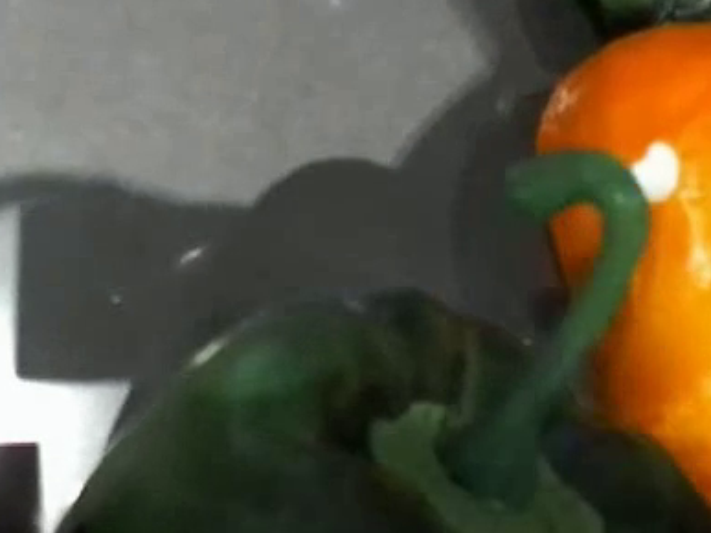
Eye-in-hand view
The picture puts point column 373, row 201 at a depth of 23.5 centimeters.
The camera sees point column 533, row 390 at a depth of 15.6 centimeters.
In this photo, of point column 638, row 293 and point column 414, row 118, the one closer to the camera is point column 638, row 293.
